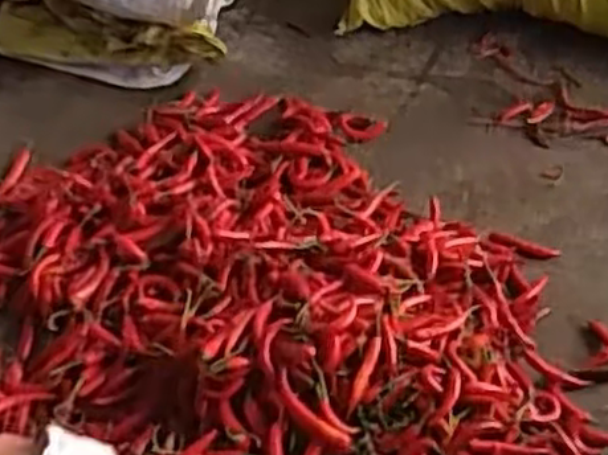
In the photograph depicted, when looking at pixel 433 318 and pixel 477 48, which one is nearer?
pixel 433 318

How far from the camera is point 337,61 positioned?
177.8cm

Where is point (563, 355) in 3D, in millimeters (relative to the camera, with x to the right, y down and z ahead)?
(369, 184, 1277)

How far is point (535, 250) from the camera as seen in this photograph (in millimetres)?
1392

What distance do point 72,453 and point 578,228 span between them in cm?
114.2

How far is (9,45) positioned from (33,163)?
1.099 ft

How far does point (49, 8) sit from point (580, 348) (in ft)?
3.827

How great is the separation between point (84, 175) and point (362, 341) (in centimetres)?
62.2

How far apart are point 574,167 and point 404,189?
30.0 cm

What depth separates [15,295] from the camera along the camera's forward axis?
1437 mm

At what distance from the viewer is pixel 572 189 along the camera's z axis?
1.498m

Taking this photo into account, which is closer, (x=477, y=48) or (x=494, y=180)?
(x=494, y=180)

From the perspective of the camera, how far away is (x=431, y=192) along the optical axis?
59.31 inches

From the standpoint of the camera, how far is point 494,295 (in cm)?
132.0

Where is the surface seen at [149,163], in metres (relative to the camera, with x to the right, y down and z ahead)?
(-0.241, -0.104, 1.557)

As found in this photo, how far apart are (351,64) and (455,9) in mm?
234

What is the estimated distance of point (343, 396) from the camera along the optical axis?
3.810ft

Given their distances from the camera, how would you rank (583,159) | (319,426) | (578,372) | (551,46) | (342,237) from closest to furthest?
(319,426), (578,372), (342,237), (583,159), (551,46)

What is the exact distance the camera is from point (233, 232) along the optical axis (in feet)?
4.617

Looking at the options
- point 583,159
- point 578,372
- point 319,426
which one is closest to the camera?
point 319,426

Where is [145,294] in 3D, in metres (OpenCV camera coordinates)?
(-0.215, 0.093, 1.364)

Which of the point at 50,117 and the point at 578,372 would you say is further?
the point at 50,117

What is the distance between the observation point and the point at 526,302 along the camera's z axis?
1.325 metres
